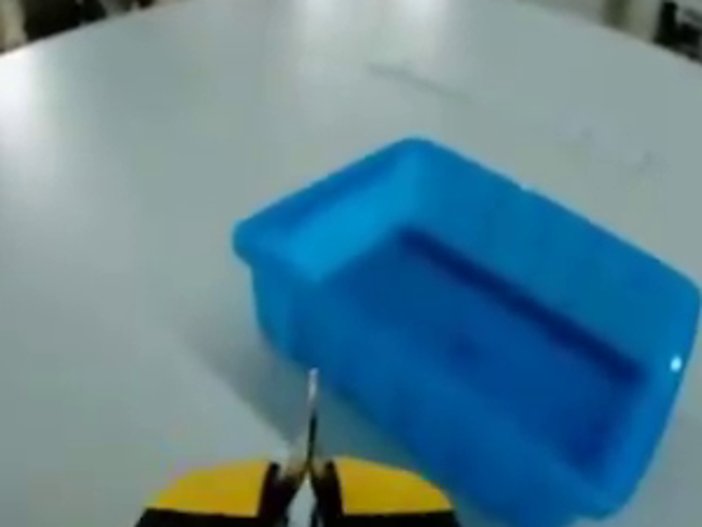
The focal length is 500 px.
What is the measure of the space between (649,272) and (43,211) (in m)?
0.347

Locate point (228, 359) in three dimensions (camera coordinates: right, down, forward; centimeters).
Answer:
(-5.3, 4.3, 21.2)

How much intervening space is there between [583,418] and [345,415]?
4.13 inches

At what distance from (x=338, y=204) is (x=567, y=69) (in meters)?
0.466

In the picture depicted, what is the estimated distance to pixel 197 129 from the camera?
0.366m

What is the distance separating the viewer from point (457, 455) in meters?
0.163

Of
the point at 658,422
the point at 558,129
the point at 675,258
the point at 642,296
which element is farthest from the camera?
the point at 558,129

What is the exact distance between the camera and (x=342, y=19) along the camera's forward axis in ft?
2.036

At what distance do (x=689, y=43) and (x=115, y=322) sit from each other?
16.136ft

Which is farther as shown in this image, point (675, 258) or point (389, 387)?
point (675, 258)

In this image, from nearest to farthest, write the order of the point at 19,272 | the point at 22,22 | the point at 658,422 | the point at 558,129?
1. the point at 658,422
2. the point at 19,272
3. the point at 558,129
4. the point at 22,22

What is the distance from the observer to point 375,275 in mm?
254

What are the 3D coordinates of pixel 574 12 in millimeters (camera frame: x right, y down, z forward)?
(1140, -1189, 2046)

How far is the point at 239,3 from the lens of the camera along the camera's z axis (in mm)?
692

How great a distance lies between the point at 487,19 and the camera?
0.684 m

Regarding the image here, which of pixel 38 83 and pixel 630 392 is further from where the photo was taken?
pixel 38 83

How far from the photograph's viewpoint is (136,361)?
0.671 feet

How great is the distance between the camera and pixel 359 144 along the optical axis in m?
0.358

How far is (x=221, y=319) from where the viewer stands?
22.8cm

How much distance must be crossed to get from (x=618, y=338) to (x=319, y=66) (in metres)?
0.390

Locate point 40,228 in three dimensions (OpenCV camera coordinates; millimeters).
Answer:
(-193, -18, 267)

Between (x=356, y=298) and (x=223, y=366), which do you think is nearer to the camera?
(x=223, y=366)

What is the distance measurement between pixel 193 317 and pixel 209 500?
155 mm
